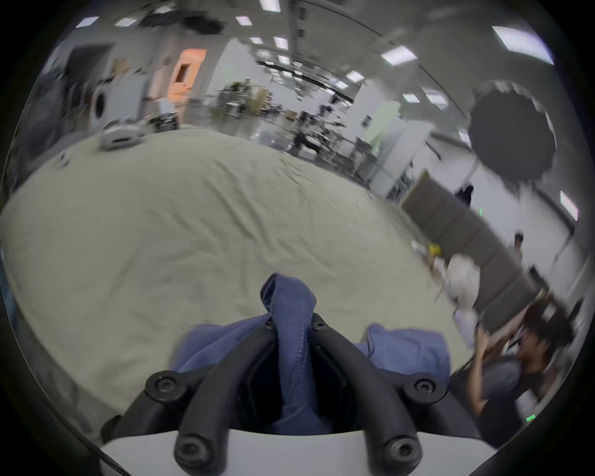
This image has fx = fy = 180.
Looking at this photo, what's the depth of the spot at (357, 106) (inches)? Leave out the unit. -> 176
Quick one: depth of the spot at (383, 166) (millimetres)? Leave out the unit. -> 3105
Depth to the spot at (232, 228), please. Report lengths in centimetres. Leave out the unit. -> 33
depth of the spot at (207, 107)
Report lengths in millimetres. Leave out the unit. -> 4349
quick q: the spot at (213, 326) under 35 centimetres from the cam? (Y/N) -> Y
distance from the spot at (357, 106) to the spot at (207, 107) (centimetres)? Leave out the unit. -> 502
